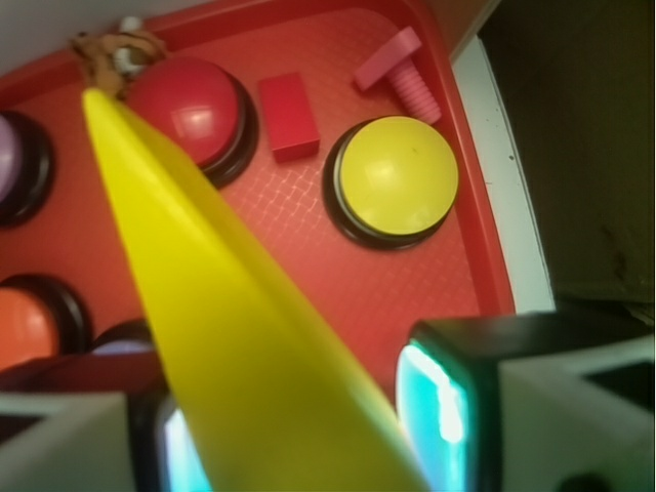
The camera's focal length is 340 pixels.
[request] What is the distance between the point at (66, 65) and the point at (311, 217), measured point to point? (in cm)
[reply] It's about 19.8 centimeters.
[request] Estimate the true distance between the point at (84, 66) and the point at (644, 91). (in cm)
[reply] It's about 34.3 centimeters.
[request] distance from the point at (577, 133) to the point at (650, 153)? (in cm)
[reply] It comes to 4.8 centimeters.
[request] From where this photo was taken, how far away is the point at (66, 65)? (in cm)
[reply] Around 21.3 centimeters.
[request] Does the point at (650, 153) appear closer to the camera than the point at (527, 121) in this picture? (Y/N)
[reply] Y
